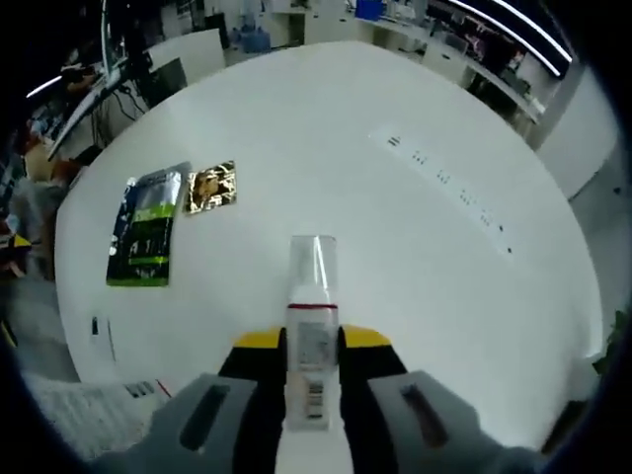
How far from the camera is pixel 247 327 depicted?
0.154 metres

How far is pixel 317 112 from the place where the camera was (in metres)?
0.272

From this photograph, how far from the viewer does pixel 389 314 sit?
6.40 inches

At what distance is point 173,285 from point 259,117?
0.253 meters

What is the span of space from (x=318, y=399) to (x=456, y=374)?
153 mm

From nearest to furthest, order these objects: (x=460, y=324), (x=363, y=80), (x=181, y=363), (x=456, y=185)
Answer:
(x=181, y=363) → (x=460, y=324) → (x=456, y=185) → (x=363, y=80)

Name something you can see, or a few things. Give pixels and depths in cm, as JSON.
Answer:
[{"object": "small bottle", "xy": [312, 327], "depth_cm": 10.1}]

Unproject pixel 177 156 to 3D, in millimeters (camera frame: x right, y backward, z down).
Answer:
(-195, -232, -113)

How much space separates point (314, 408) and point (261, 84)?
46.8 cm

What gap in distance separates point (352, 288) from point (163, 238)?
7.81 inches

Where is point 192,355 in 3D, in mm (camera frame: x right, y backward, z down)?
(-109, -138, 107)

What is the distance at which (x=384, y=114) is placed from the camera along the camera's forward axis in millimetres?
282

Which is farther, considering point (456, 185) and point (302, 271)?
point (456, 185)

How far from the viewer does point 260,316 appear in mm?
159

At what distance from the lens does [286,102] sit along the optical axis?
28.4cm

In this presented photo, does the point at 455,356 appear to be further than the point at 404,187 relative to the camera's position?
No

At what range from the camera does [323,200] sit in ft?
0.674

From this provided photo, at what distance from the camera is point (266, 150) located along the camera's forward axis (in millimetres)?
233
